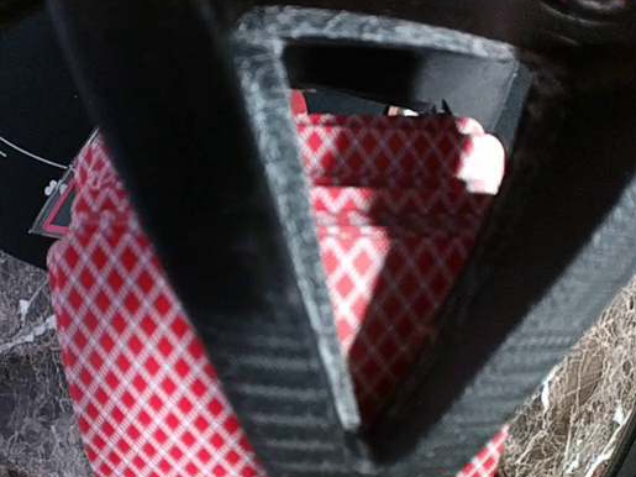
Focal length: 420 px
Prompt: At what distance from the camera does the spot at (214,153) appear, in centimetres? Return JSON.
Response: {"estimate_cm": 3.1}

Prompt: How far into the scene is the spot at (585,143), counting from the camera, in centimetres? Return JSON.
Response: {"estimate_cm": 3.3}

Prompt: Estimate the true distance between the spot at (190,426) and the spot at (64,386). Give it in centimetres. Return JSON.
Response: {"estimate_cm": 17.9}

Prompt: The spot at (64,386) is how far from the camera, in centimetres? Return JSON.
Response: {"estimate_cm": 18.1}

